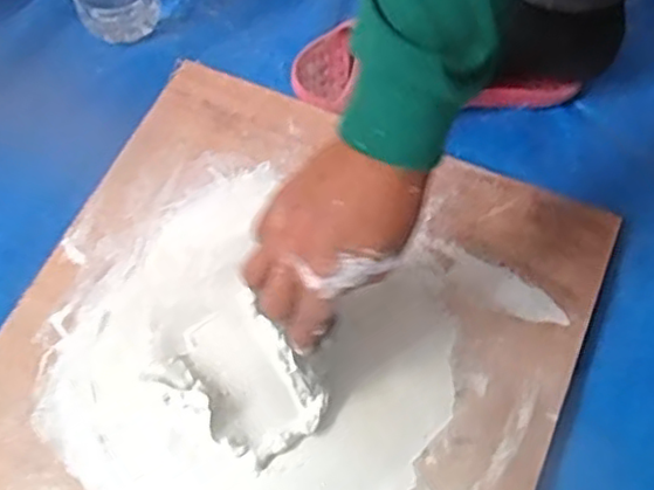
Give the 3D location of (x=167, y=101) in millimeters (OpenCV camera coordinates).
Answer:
(-142, -126, 681)

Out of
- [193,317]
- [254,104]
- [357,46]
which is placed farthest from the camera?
[254,104]

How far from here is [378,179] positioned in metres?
0.447

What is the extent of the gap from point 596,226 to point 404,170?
0.260 m

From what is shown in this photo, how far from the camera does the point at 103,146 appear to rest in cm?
68.3

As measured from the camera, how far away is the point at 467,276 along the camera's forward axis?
59.9cm

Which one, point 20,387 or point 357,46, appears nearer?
point 357,46

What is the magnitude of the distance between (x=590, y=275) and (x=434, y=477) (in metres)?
0.218

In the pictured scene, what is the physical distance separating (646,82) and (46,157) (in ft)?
1.852

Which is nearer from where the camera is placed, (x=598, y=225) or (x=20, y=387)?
(x=20, y=387)

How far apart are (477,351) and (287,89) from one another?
307 mm

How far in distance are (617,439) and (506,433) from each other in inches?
3.56

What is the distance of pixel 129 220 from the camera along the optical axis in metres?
0.625

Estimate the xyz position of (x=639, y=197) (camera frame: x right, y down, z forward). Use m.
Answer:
(0.280, -0.041, 0.655)

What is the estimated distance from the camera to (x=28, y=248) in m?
0.629

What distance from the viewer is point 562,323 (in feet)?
1.890

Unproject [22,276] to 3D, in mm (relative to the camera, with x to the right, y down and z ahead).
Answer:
(-252, 28, 615)

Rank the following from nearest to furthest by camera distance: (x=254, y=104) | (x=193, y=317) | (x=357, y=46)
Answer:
1. (x=357, y=46)
2. (x=193, y=317)
3. (x=254, y=104)

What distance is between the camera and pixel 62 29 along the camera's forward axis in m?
0.751

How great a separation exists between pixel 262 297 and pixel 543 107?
0.366 metres

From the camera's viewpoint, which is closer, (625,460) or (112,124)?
(625,460)

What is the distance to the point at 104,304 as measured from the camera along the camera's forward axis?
23.09 inches

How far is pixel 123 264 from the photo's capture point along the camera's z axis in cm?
60.3
